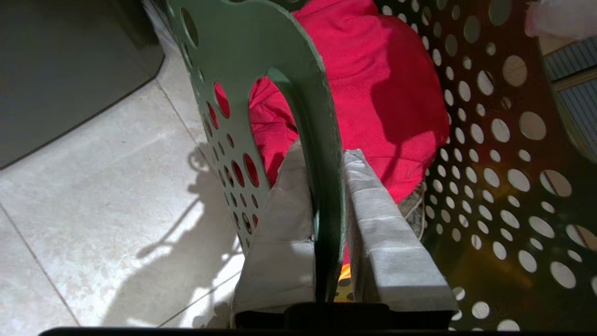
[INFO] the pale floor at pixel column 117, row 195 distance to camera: 587mm.
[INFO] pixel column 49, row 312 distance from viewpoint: 533mm.
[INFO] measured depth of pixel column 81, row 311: 546mm.
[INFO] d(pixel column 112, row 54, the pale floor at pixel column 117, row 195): 259mm.
